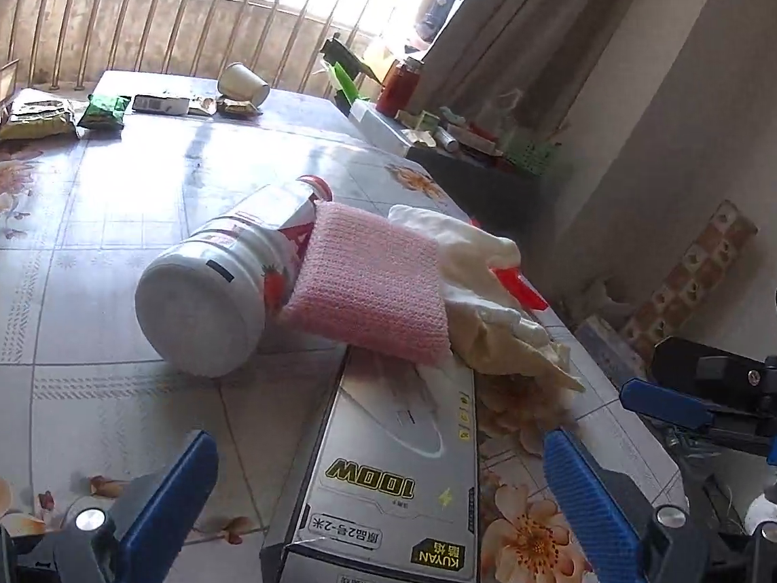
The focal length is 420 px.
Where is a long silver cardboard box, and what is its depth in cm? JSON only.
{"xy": [387, 513], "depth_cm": 15.7}
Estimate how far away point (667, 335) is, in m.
1.361
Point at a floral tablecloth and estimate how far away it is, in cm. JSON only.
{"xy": [61, 241], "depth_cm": 22.0}
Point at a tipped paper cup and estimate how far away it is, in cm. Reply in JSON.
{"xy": [244, 85], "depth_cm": 65.2}
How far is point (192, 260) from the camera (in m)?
0.163
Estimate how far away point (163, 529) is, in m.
0.075
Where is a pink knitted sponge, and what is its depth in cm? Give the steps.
Location: (363, 289)
Endpoints: (302, 261), (443, 304)
Size in pixels = sqrt((443 - 302)^2 + (304 - 261)^2) = 147 px
True size: about 8.0 cm
Depth = focal length * true size / size in pixels = 420 * 8.0 / 147 = 22.9 cm
